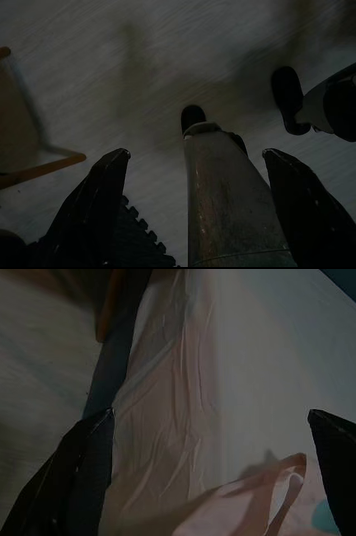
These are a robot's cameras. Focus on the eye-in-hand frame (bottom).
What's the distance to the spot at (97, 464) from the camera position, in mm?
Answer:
95 millimeters
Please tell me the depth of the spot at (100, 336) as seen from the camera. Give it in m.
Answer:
0.898 meters
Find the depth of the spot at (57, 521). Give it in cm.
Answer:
7.0 centimeters
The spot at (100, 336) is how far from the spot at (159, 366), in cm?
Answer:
40.2 centimeters
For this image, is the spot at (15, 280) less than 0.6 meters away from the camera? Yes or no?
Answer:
no
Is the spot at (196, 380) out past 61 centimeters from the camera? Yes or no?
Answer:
no
